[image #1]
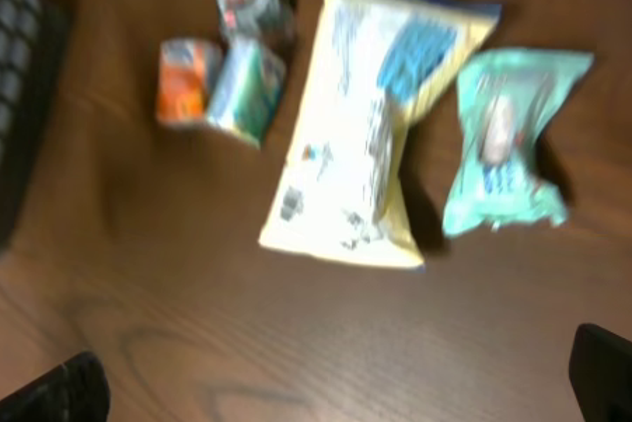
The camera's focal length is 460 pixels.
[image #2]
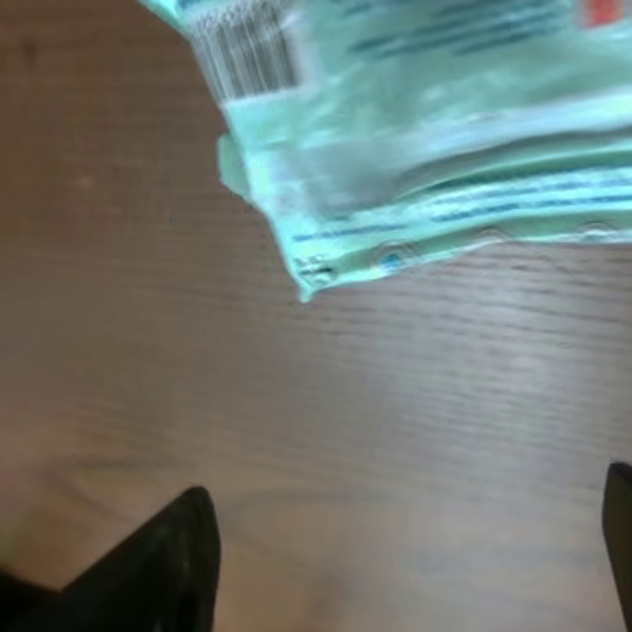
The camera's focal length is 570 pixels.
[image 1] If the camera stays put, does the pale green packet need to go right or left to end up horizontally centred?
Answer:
left
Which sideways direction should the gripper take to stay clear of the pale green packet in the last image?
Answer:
left
